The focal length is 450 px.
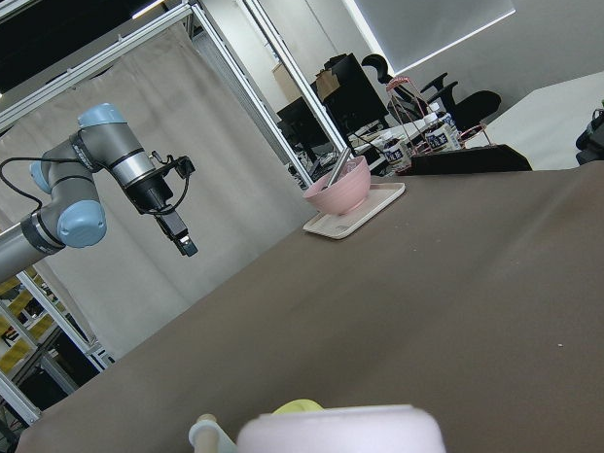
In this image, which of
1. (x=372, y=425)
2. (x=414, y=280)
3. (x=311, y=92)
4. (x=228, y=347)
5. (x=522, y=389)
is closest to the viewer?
(x=372, y=425)

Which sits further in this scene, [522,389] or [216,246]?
[216,246]

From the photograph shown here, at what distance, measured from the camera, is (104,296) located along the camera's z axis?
1.820m

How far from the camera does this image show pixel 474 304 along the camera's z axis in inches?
20.89

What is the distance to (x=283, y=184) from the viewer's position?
6.412 feet

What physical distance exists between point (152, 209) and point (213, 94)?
44.89 inches

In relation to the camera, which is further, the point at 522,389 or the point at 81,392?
the point at 81,392

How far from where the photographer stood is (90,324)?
181.8 centimetres

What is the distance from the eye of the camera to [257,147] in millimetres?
1919

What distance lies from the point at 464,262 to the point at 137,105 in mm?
1573

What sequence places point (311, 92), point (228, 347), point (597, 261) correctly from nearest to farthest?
point (597, 261) < point (228, 347) < point (311, 92)

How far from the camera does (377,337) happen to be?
59.1 cm

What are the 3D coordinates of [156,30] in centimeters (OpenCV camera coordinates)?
(-58.5, -78.6, 180.0)

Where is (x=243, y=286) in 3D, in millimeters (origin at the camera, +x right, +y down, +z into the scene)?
(-154, 158, 1189)

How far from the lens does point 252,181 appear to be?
192.4 cm

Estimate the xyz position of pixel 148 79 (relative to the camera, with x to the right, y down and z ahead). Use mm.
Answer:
(-619, -594, 1812)

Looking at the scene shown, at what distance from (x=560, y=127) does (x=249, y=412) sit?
3.251 feet

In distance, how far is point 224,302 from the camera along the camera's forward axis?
116.5 centimetres

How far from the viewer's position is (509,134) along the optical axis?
1280 millimetres

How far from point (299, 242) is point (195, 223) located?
2.549 feet

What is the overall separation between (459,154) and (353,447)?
2.957 ft

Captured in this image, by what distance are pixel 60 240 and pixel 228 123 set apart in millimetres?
1232

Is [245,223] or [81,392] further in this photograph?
[245,223]
